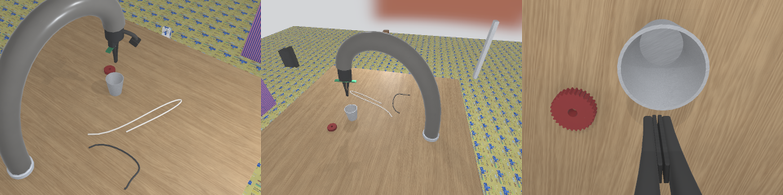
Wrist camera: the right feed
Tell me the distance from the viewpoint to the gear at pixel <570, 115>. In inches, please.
12.5
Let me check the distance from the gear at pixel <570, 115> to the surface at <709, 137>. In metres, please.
0.183
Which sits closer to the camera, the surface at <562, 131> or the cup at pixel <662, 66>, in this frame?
cup at pixel <662, 66>
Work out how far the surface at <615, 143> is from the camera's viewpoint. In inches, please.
14.0
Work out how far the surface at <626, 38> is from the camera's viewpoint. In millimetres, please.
287
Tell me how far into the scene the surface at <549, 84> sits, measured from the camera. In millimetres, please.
314
